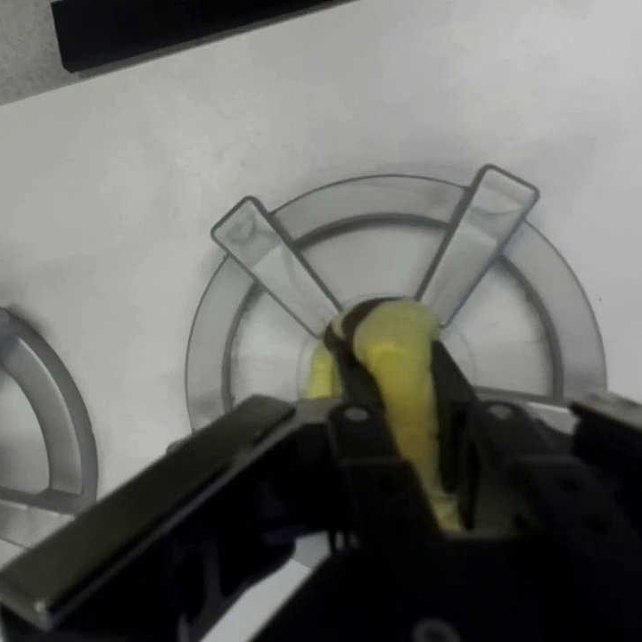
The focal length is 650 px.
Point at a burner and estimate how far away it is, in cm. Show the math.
Location: (533, 337)
Edge pixels: (202, 300), (584, 293)
Apparent size = sqrt((584 - 202)**2 + (300 - 293)**2) = 382 px
Real size ~ 11.7 cm
Depth = focal length * real size / apparent size = 650 * 11.7 / 382 = 19.9 cm
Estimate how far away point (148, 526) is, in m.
0.095
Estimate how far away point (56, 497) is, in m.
0.225
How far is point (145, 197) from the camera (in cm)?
23.0
